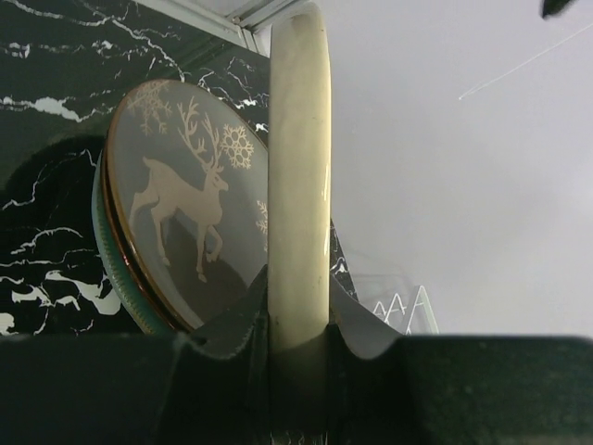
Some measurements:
So how far is the point at x=86, y=44 from the point at x=266, y=152? Measure in m.
0.167 m
So how far is the point at x=43, y=17 from the point at x=214, y=321? Measure in m.
0.274 m
So how far is the point at x=154, y=198 from the point at x=112, y=194? Measure in m.
0.039 m
Tell me the distance between the camera and the point at x=214, y=321. Measure in m.
0.090 m
the depth at the point at x=43, y=17? Measure in m.
0.245 m
